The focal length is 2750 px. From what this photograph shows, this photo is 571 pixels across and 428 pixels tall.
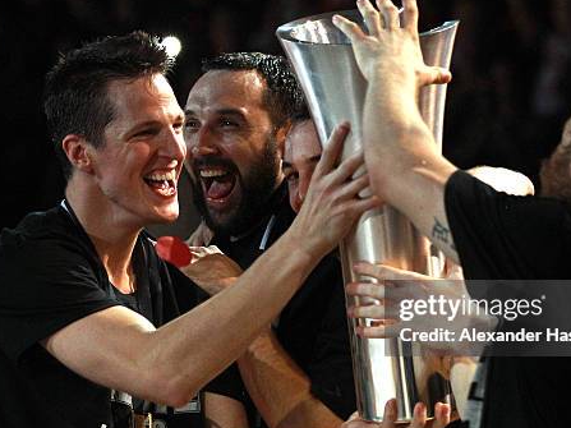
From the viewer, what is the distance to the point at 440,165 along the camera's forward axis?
4.70 m

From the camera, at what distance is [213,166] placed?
7863 mm

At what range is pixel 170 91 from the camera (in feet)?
20.5

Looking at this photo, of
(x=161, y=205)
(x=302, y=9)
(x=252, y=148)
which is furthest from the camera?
(x=302, y=9)

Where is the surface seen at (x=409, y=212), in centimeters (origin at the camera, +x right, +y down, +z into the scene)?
(22, 0, 481)

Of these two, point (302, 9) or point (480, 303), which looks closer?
point (480, 303)

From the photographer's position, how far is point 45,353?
577cm

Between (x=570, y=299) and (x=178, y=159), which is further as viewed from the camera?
(x=178, y=159)

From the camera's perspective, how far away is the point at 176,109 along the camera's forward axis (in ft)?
20.5

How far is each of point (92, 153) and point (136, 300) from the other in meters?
0.34

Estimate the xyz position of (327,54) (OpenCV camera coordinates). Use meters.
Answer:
(0.08, -0.29, 5.05)

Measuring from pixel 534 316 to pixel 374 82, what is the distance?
53cm

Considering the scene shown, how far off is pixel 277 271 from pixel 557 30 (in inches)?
325

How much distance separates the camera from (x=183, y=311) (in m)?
6.43

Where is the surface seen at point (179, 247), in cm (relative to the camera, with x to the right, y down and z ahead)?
(-23, 7, 590)

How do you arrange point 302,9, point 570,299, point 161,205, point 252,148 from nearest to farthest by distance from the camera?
point 570,299 → point 161,205 → point 252,148 → point 302,9

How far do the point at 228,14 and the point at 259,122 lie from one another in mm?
5563

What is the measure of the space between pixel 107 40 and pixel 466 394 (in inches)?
55.9

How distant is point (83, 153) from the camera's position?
242 inches

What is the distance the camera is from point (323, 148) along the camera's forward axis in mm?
5250

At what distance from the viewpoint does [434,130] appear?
5252 mm

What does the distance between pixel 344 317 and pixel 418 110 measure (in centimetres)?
140
